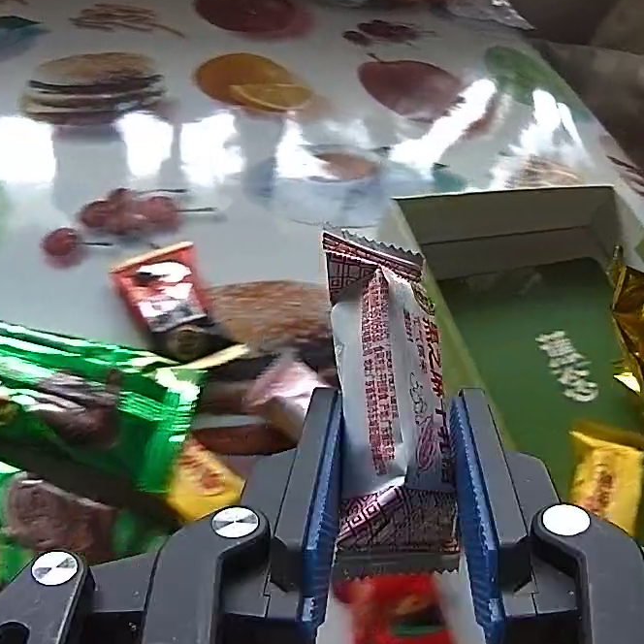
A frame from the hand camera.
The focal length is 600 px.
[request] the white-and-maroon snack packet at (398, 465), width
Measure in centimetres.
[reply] Something like 2.0 centimetres.
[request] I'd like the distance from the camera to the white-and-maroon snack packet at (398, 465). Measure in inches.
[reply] Depth: 4.0 inches.
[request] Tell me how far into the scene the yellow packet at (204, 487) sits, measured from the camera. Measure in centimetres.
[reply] Depth: 18.1 centimetres.
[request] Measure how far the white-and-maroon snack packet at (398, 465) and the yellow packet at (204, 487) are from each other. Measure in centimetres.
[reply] I'd say 10.9 centimetres.
